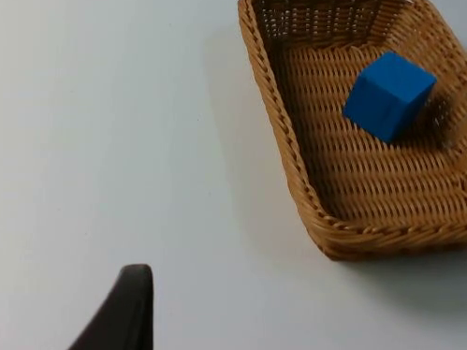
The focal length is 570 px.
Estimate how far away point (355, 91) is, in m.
0.513
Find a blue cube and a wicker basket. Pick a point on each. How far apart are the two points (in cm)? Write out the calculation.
Blue cube: at (390, 90), depth ≈ 48.8 cm
Wicker basket: at (372, 198), depth ≈ 47.9 cm
Difference in the image plane ≈ 9.3 cm
Depth difference = 48.8 - 47.9 = 0.9 cm
Distance = sqrt(difference in the image plane^2 + depth difference^2) = sqrt(9.3^2 + 0.9^2) = 9.3 cm
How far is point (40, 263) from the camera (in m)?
0.432
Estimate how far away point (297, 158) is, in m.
0.433
